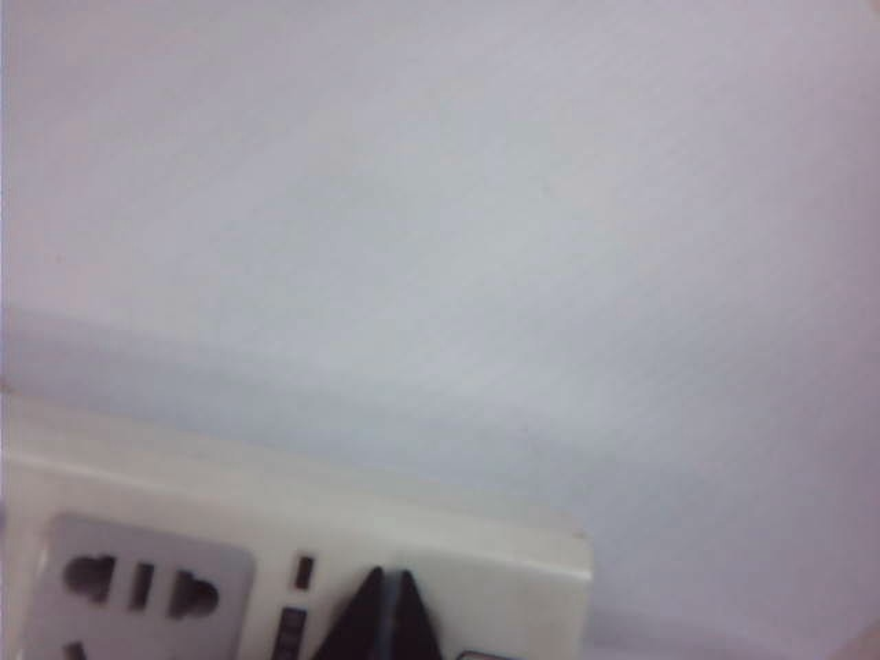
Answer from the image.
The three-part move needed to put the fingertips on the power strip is 3.7 centimetres to the left, 0.1 centimetres up and 0.6 centimetres forward.
